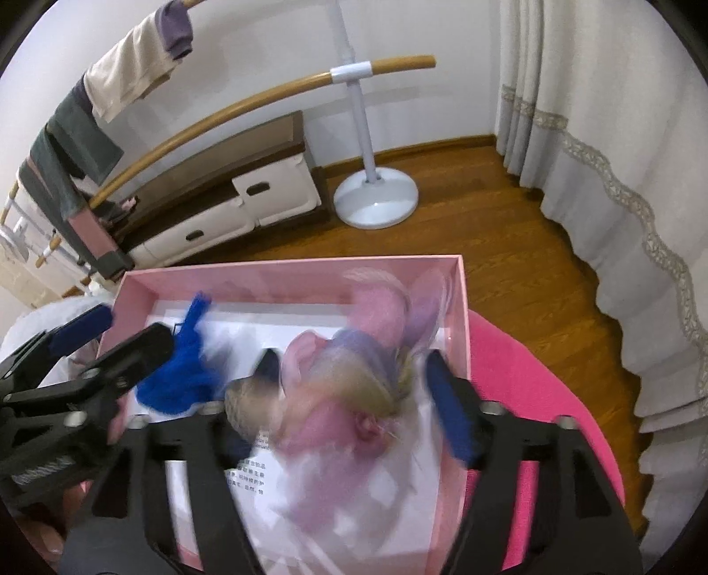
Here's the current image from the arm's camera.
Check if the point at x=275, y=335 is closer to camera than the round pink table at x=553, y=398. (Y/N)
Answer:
N
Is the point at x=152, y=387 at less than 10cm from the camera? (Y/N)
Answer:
N
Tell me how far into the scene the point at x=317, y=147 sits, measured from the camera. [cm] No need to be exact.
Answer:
It's about 132cm away.
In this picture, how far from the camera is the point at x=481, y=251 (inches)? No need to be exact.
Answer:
Roughly 43in from the viewpoint.
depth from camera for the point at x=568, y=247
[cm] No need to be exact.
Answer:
Approximately 98cm.
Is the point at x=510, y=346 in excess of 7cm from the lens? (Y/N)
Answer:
Y
